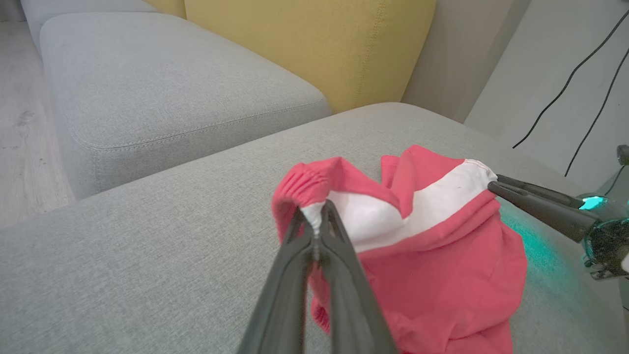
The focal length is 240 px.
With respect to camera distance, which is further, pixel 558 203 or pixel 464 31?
pixel 464 31

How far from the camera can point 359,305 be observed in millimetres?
62

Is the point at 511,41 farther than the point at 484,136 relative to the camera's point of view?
Yes

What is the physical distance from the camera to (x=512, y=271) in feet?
0.64

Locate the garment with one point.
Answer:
[417,246]

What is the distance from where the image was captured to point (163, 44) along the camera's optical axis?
0.65 metres

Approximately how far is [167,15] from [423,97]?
1.16 m

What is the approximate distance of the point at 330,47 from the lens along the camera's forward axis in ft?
2.14

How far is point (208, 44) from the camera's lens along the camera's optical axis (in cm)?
72.4

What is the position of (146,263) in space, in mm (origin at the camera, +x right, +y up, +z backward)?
(-130, -59, -182)

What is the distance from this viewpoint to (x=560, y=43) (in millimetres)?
719

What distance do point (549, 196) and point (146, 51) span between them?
32.33 inches

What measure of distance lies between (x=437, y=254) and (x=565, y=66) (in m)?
1.00

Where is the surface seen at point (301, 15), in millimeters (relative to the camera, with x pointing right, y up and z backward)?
(-36, 495, -681)

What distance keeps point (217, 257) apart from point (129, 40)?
2.561 feet

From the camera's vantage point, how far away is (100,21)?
76.8cm

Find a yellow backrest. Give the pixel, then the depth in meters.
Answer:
(304, 44), 0.709 meters

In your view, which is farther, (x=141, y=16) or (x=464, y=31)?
(x=141, y=16)

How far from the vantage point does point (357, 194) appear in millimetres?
111
